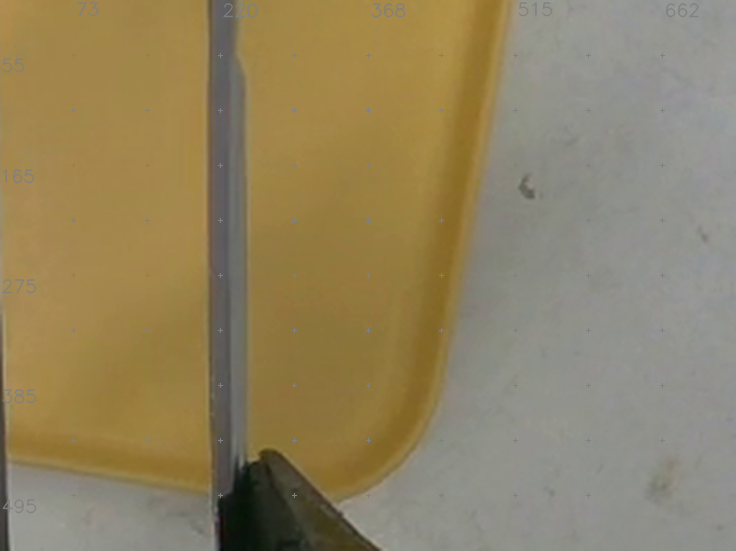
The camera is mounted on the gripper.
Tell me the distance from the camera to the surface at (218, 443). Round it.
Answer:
27 centimetres.
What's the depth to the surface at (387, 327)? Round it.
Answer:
29 centimetres.
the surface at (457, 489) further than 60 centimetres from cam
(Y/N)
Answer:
N.
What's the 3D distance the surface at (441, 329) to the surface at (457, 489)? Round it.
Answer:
4 centimetres.
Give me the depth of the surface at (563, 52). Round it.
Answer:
30 centimetres.
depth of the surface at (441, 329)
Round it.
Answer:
29 centimetres.
